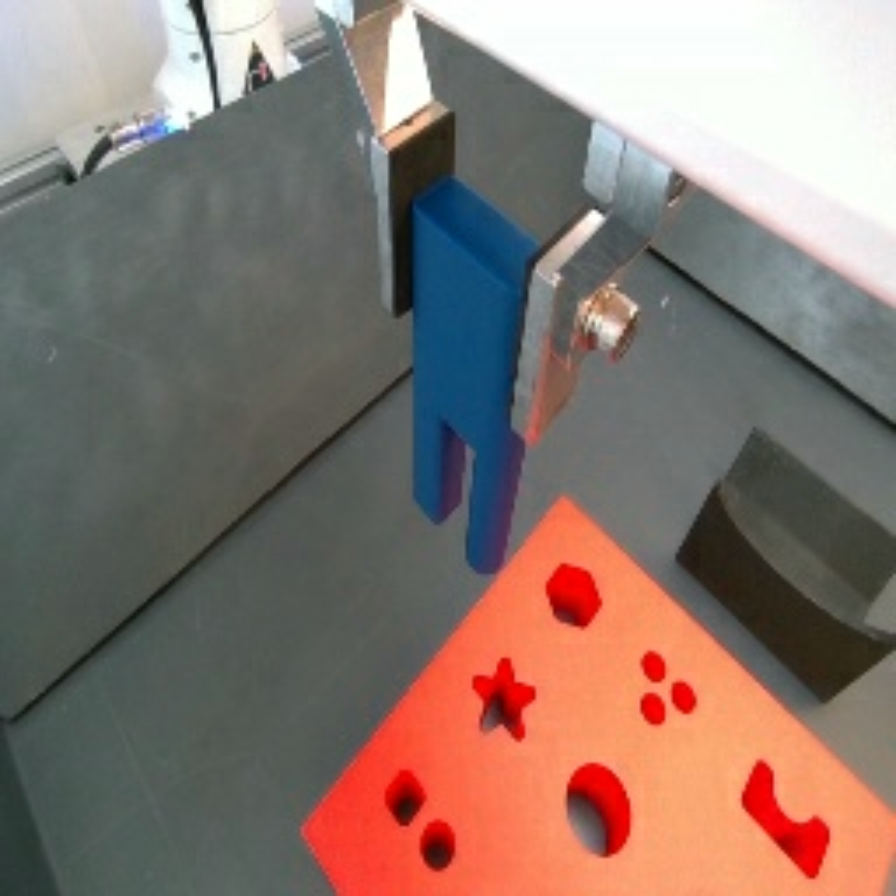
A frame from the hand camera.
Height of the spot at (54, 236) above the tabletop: 146 mm
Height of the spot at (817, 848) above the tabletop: 44 mm
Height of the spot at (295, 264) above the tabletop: 87 mm
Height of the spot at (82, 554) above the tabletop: 40 mm
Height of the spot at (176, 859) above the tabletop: 0 mm
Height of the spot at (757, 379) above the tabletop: 0 mm
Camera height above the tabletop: 369 mm
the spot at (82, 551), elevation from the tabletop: 42 mm
